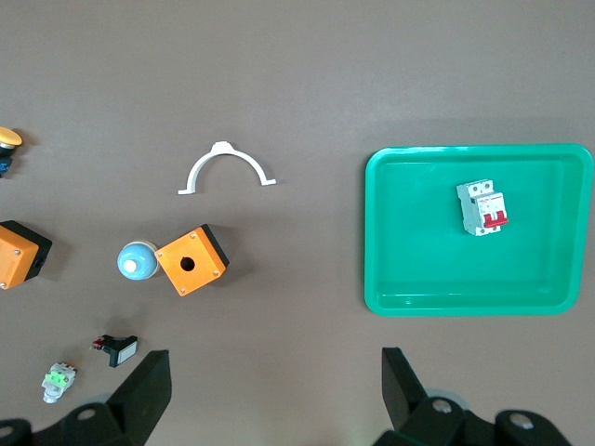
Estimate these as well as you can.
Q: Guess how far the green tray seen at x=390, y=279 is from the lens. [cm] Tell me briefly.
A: From the viewpoint of this photo, the green tray seen at x=390, y=279 is 58.8 cm away.
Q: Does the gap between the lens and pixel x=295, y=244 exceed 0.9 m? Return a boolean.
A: false
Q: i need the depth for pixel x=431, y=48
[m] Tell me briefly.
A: Seen from the camera, pixel x=431, y=48 lies at a depth of 0.522 m.
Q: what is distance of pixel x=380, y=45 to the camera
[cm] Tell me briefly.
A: The estimated depth of pixel x=380, y=45 from the camera is 52.3 cm.
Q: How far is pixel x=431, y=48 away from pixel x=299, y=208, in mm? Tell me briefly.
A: Measured in 3D, the distance from pixel x=431, y=48 to pixel x=299, y=208 is 306 mm.
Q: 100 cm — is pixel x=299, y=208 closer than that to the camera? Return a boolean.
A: true
